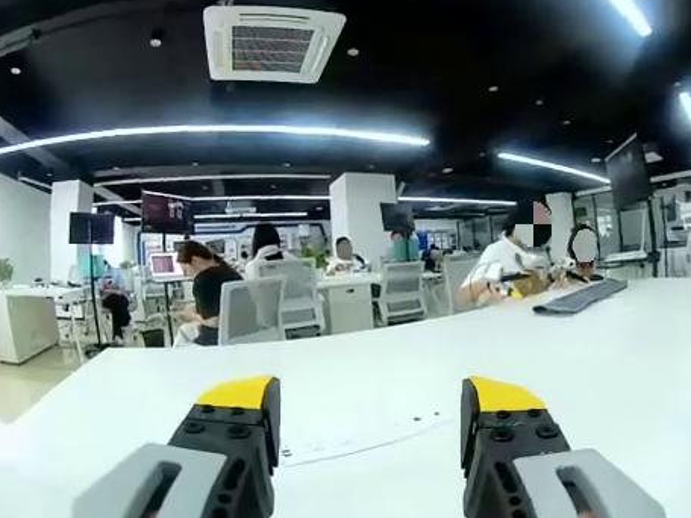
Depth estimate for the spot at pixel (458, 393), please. 50.4 centimetres.
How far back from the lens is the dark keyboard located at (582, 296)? 101.8 centimetres.
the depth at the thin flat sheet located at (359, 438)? 38.9 centimetres.
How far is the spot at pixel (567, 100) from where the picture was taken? 288.1 centimetres.
